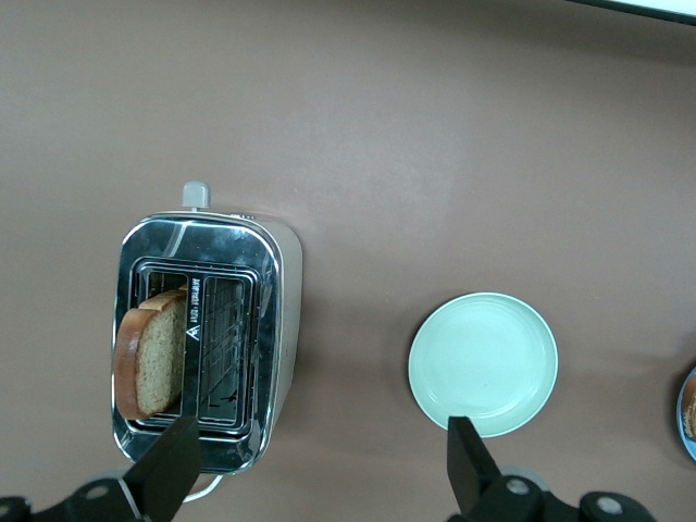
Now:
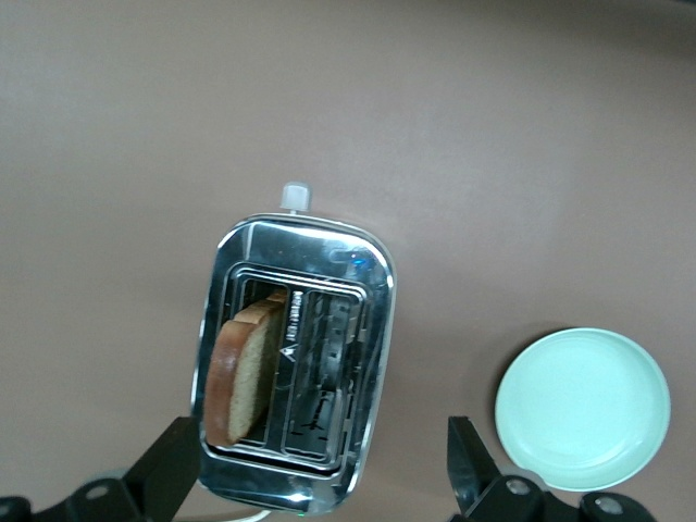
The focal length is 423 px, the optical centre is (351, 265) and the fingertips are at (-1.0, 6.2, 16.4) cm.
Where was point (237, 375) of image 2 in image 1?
[141, 355]
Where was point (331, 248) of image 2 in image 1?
[220, 238]
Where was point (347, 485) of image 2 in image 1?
[259, 445]
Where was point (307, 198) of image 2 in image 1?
[206, 195]
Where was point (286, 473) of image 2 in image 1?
[203, 439]
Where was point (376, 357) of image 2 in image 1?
[271, 330]
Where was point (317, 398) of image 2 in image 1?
[235, 373]
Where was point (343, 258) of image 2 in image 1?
[231, 246]
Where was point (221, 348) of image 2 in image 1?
[124, 332]
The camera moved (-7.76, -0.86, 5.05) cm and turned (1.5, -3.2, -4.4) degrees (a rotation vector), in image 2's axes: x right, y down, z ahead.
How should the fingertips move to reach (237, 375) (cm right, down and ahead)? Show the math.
Same point in image 1: (141, 355)
Lens distortion: small
Without the rotation = (141, 355) rotated by (-1.5, 3.2, 4.4) degrees = (162, 349)
Shift in x = 162 - 237 = -75 px
Pixels from centre = 162 - 351 = -189 px
Depth = (focal length * move right - pixels from centre * move ahead) / shift = (423 * (-7.76) - (-189) * 5.05) / (-75) = (-3282.48 - (-954.45)) / (-75) = -2328.03 / (-75) = 31.0 cm
Right of the camera = (x - centre x) * depth / focal length = (237 - 351) * 31.0 / 423 = -8.4 cm
Down from the camera = (y - centre y) * depth / focal length = (375 - 265) * 31.0 / 423 = 8.1 cm
From the fingertips = (right, down, depth) - fingertips = (-8.4, 8.1, 31.0) - (-1.0, 6.2, 16.4) = (-7.4, 1.9, 14.6) cm
Between the fingers? no
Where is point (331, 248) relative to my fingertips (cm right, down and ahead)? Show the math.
Same point in image 1: (220, 238)
Lens distortion: small
Without the rotation = (220, 238) rotated by (-1.5, 3.2, 4.4) degrees = (248, 241)
Shift in x = 248 - 331 = -83 px
Pixels from centre = 248 - 351 = -103 px
Depth = (focal length * move right - pixels from centre * move ahead) / shift = (423 * (-7.76) - (-103) * 5.05) / (-83) = (-3282.48 - (-520.15)) / (-83) = -2762.33 / (-83) = 33.3 cm
Right of the camera = (x - centre x) * depth / focal length = (331 - 351) * 33.3 / 423 = -1.6 cm
Down from the camera = (y - centre y) * depth / focal length = (248 - 265) * 33.3 / 423 = -1.3 cm
From the fingertips = (right, down, depth) - fingertips = (-1.6, -1.3, 33.3) - (-1.0, 6.2, 16.4) = (-0.6, -7.5, 16.9) cm
Between the fingers? no
